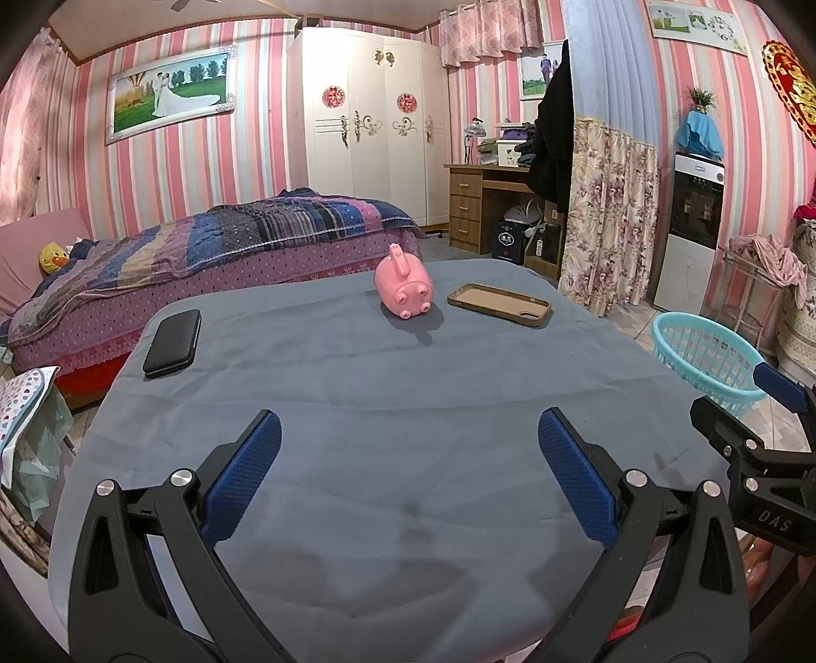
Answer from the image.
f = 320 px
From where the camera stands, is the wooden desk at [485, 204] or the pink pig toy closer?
the pink pig toy
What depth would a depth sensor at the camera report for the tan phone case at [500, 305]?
about 45.9 centimetres
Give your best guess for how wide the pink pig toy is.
about 7.6 centimetres
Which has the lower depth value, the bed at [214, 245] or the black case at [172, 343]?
the black case
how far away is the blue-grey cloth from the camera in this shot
about 30.6 centimetres
